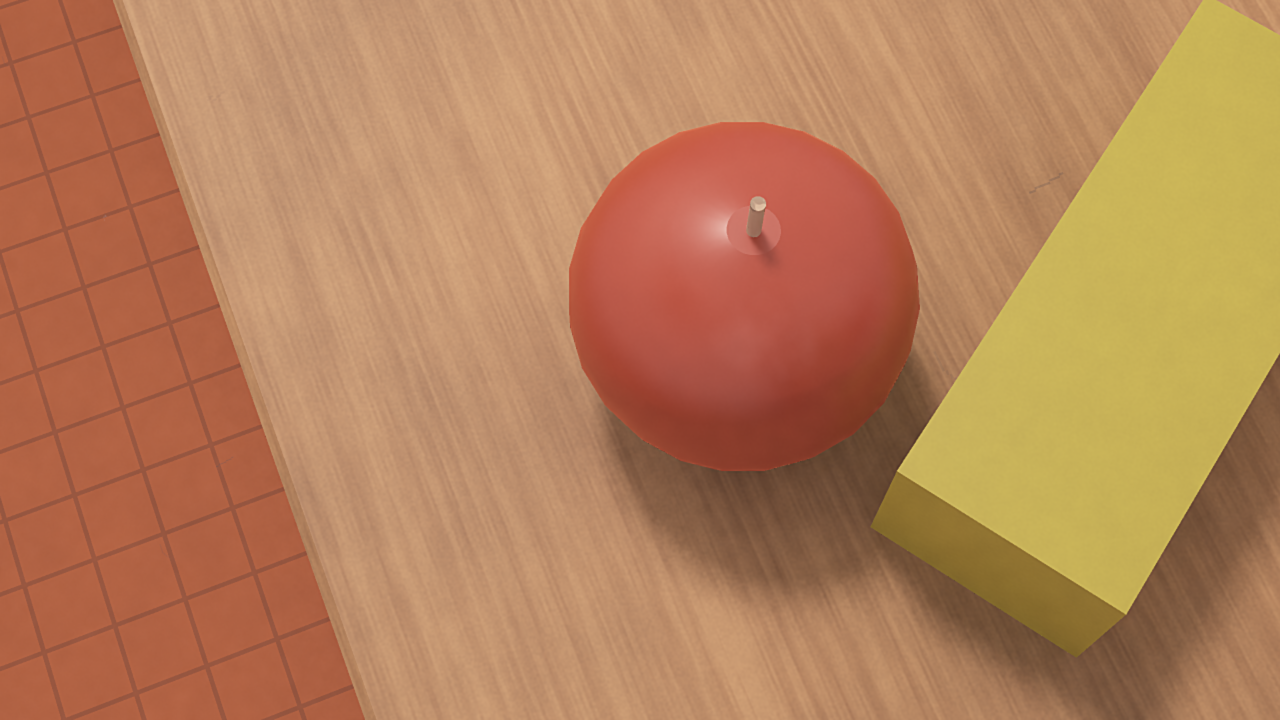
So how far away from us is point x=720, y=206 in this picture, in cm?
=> That's 30.7 centimeters.
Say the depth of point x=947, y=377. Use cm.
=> Approximately 35.7 centimeters.
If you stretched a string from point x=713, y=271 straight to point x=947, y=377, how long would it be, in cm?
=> Around 7.3 centimeters.
